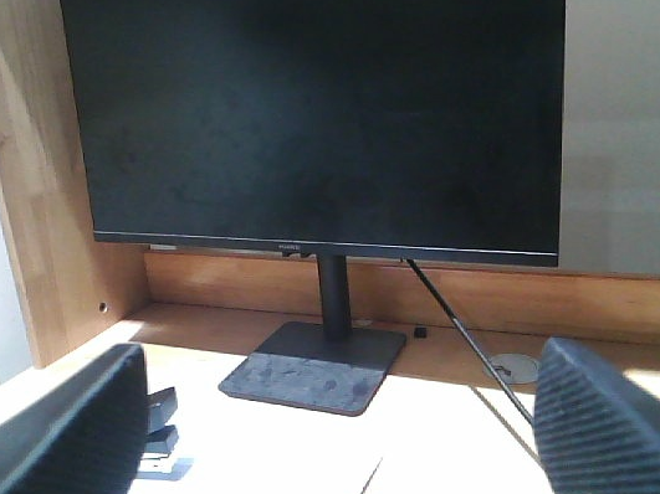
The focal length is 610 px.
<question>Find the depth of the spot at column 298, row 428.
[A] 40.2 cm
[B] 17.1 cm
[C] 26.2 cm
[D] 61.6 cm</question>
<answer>[D] 61.6 cm</answer>
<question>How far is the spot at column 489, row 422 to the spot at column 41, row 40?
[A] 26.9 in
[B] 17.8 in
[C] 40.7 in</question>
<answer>[A] 26.9 in</answer>
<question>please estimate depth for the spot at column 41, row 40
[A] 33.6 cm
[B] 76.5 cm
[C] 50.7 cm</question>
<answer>[B] 76.5 cm</answer>
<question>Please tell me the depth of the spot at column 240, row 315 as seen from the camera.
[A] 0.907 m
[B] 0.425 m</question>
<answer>[A] 0.907 m</answer>
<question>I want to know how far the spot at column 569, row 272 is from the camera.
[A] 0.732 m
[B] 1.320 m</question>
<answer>[A] 0.732 m</answer>
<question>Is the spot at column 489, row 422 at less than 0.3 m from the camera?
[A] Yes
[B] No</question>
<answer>[B] No</answer>
